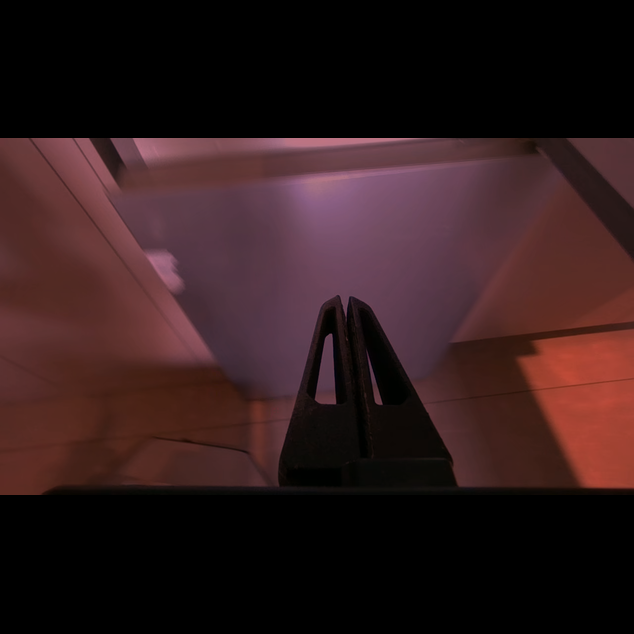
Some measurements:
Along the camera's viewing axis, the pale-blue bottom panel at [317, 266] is 55.0 centimeters out.
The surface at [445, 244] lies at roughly 54.2 centimeters from the camera.
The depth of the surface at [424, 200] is 46.5 centimeters.
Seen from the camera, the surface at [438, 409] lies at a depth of 106.0 centimeters.
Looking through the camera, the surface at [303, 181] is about 41.8 centimeters away.
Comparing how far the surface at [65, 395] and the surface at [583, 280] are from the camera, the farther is the surface at [65, 395].
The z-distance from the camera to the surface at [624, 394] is 107.2 centimeters.
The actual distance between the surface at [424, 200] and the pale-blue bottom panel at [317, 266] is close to 19.7 centimeters.
